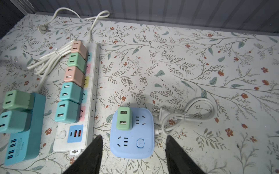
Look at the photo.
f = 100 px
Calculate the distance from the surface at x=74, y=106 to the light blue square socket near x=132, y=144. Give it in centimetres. 15.5cm
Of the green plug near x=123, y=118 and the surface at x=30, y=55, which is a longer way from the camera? the surface at x=30, y=55
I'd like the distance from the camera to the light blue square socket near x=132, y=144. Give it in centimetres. 20.8cm
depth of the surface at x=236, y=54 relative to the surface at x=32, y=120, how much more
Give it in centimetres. 5.6cm
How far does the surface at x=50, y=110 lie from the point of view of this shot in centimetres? 28.7cm
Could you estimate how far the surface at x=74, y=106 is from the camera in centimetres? 22.6cm
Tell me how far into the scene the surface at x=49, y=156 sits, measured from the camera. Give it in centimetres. 23.9cm
